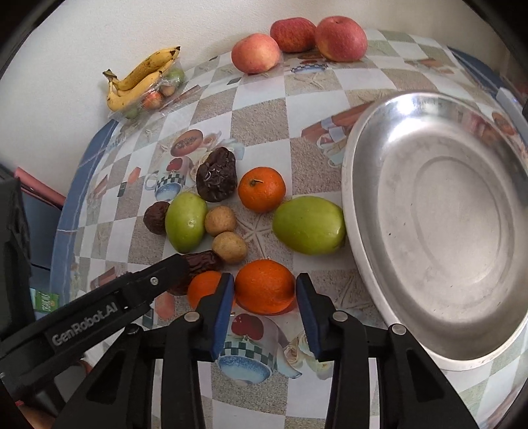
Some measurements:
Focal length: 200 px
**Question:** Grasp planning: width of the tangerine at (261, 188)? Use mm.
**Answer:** 36 mm.

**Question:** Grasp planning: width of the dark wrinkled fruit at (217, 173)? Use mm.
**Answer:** 35 mm.

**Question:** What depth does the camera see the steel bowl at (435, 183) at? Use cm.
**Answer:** 12.6 cm.

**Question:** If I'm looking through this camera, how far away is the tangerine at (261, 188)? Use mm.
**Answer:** 148 mm.

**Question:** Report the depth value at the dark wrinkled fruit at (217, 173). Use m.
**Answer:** 0.162 m.

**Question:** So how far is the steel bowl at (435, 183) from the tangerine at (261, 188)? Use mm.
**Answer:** 153 mm.

